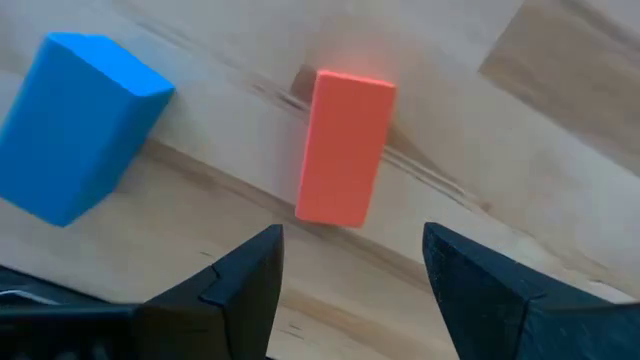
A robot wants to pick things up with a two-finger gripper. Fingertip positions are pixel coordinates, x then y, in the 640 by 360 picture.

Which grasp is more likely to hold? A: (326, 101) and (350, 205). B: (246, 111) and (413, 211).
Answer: B

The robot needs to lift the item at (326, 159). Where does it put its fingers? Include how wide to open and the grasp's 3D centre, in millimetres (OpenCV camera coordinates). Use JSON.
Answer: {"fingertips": [[277, 138], [399, 157]], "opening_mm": 53, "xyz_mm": [6, -14, 138]}

